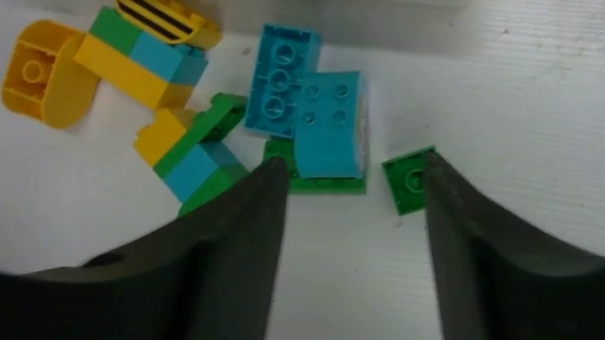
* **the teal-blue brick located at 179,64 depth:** 11.4 in
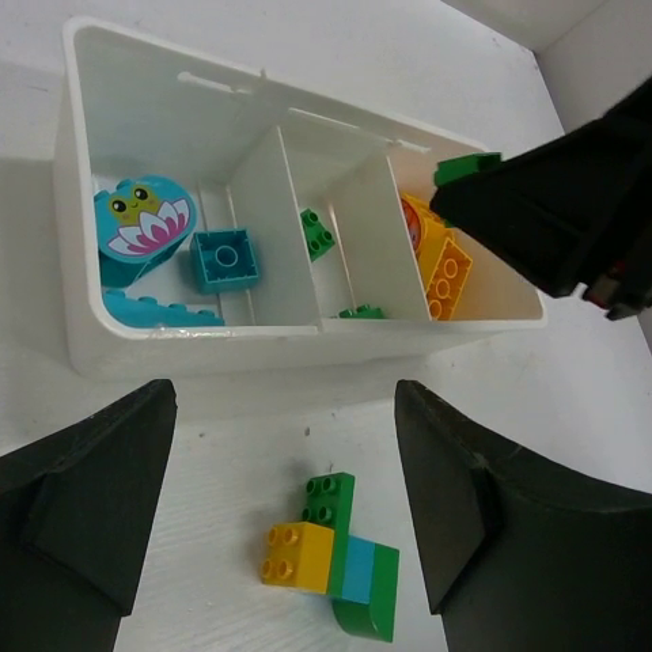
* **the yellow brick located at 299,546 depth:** 10.5 in
